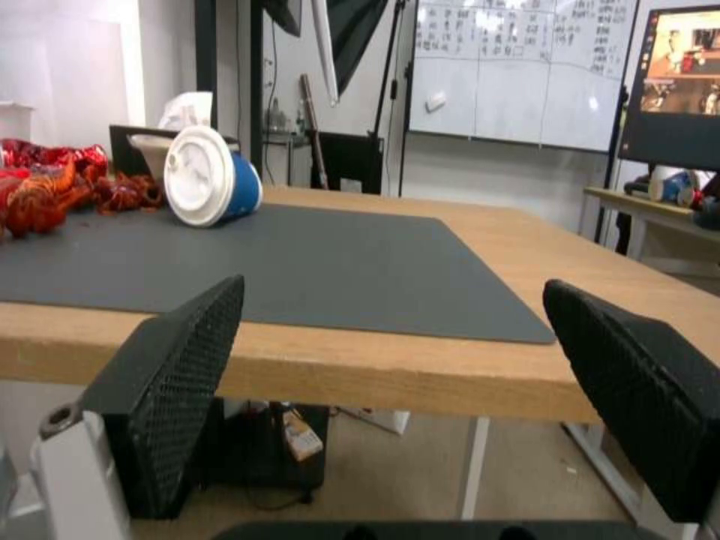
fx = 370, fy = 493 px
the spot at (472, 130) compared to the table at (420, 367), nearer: the table at (420, 367)
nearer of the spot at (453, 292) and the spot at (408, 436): the spot at (453, 292)
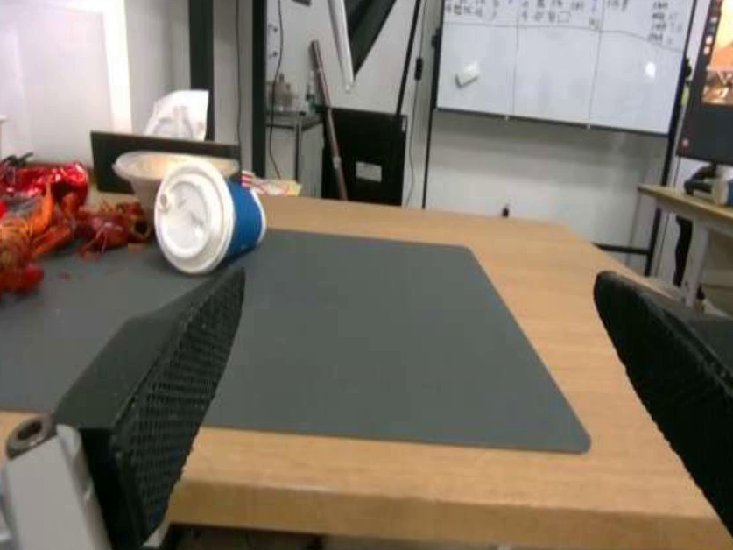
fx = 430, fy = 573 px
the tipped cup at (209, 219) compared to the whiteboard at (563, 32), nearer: the tipped cup
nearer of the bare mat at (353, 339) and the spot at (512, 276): the bare mat at (353, 339)
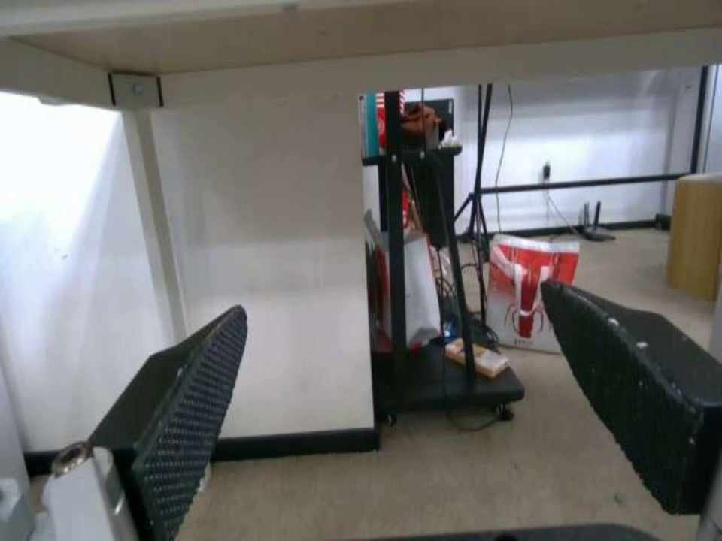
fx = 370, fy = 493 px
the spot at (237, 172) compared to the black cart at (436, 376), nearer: the spot at (237, 172)
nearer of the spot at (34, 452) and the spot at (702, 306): the spot at (34, 452)
